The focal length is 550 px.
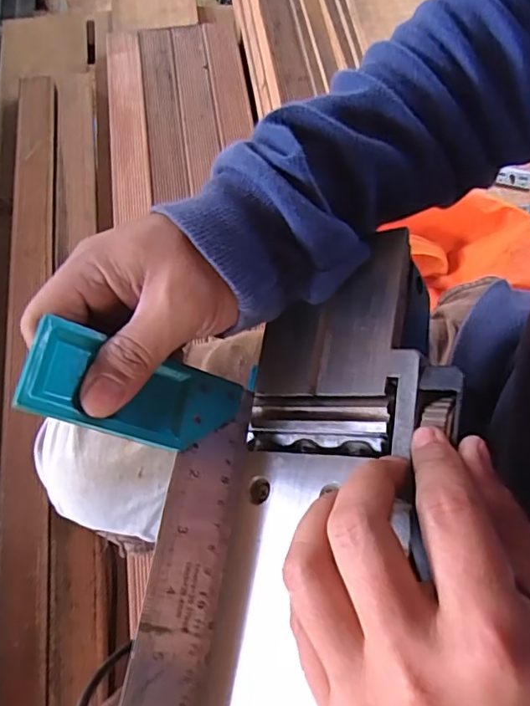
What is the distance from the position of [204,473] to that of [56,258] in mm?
831

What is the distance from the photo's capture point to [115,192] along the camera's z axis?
1038 mm

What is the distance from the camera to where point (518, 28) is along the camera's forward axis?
0.272m

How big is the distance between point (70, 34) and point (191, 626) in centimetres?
144.3

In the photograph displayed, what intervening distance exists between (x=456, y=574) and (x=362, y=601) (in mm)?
30

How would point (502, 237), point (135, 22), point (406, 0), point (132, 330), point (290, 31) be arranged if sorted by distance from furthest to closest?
point (135, 22), point (290, 31), point (406, 0), point (502, 237), point (132, 330)

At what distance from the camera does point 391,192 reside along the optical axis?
28.2 centimetres

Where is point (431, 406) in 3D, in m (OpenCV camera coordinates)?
(0.069, 0.023, 0.237)

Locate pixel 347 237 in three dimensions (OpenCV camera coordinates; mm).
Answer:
(36, -52, 250)

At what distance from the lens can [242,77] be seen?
3.843ft

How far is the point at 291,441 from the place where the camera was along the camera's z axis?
0.268m

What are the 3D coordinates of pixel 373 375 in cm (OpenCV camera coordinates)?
(4.8, 1.0, 25.4)

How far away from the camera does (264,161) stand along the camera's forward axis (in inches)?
9.59

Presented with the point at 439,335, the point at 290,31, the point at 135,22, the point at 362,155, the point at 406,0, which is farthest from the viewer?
the point at 135,22

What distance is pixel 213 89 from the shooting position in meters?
1.153

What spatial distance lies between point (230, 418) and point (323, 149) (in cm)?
13.4

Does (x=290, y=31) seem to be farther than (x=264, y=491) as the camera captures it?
Yes

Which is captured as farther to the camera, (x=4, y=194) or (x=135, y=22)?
(x=135, y=22)

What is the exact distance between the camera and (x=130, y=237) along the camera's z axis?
234 mm

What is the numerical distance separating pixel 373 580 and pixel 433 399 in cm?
9.0

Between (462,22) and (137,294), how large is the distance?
21.1 centimetres

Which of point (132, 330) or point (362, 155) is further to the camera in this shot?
point (362, 155)

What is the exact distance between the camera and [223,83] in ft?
3.806
